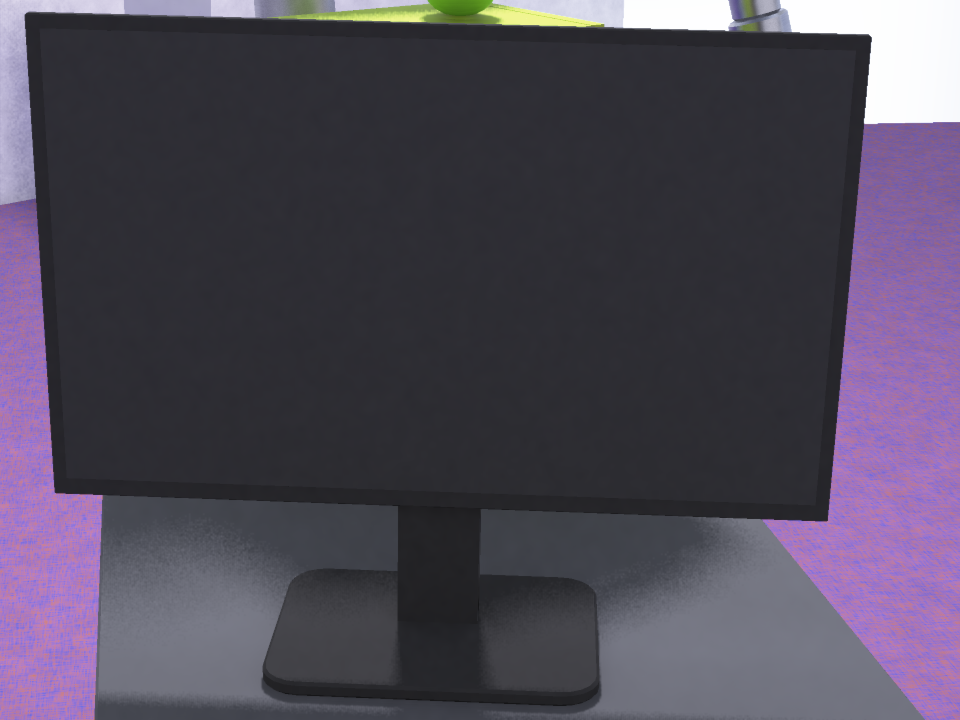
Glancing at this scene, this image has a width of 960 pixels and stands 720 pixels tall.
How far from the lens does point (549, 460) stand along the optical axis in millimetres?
1158

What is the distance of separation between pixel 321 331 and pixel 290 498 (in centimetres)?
12.0

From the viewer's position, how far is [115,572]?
129.7 centimetres

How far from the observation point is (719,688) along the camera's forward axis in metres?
1.153

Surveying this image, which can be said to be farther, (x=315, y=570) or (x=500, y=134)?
(x=315, y=570)

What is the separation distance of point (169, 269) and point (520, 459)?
25.8 centimetres

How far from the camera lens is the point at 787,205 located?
109.6cm

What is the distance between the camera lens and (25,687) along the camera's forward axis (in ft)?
8.325

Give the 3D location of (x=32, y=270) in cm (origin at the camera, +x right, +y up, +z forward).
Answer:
(-115.1, 23.0, 454.3)

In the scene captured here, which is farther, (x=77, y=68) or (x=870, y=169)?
(x=870, y=169)

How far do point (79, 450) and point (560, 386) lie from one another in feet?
1.056

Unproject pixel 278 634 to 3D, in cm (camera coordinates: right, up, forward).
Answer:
(-13.6, -18.5, 119.0)

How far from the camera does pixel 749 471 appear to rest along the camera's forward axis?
3.787ft

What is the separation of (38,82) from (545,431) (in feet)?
1.274

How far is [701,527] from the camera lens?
1.394 meters

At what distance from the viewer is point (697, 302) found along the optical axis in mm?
1119

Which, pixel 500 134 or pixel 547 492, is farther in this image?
pixel 547 492
